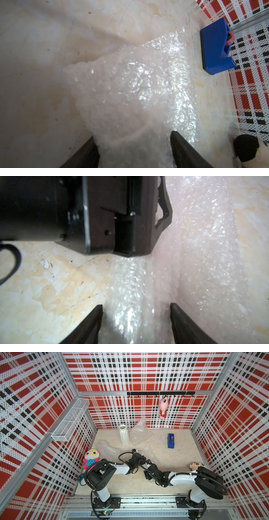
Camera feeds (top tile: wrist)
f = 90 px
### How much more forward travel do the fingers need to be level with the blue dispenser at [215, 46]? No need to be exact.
0.24 m

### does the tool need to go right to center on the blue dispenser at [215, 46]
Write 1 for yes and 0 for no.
1

